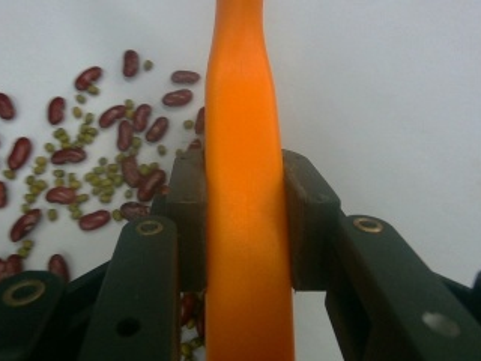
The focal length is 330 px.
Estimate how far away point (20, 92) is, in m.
0.165
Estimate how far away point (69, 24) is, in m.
0.182
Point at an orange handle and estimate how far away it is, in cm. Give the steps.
Position in the image: (248, 292)
Opposite edges: (208, 180), (281, 180)
Size in the image = 281 − 208 = 73 px
True size ≈ 1.8 cm
Distance = focal length × true size / size in the image = 330 × 1.8 / 73 = 8.1 cm
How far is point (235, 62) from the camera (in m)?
0.081
